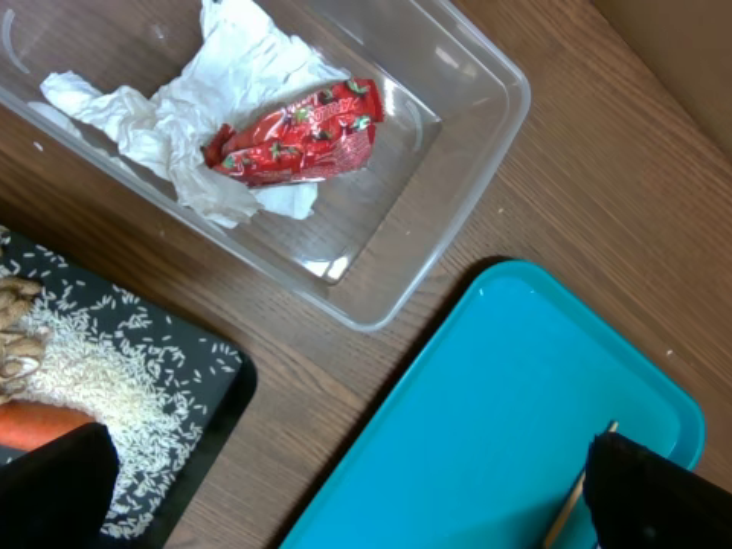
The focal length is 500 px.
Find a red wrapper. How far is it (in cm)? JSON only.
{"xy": [308, 142], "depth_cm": 30.7}
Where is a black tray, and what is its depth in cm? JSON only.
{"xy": [223, 391], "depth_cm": 36.9}
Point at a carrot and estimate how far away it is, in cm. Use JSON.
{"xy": [20, 426], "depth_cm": 32.0}
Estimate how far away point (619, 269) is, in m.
0.45
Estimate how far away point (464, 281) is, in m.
0.41
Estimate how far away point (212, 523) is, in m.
0.38
